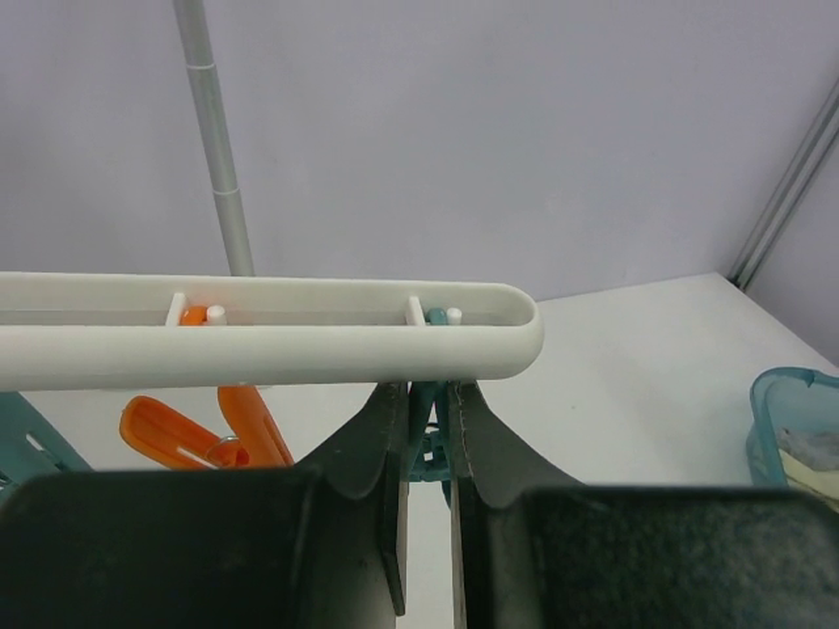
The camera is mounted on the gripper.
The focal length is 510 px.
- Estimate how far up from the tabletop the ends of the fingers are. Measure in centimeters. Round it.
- roughly 37cm
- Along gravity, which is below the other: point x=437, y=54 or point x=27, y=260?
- point x=27, y=260
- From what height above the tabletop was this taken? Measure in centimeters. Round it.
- roughly 48cm
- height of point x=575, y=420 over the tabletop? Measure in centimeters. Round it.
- roughly 0cm
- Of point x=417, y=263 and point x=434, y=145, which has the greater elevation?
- point x=434, y=145
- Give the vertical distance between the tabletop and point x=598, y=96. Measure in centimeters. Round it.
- roughly 30cm
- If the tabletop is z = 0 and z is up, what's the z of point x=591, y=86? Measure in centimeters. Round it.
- roughly 32cm
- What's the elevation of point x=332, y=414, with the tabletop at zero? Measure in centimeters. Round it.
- roughly 0cm
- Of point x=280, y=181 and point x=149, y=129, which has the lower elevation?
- point x=280, y=181
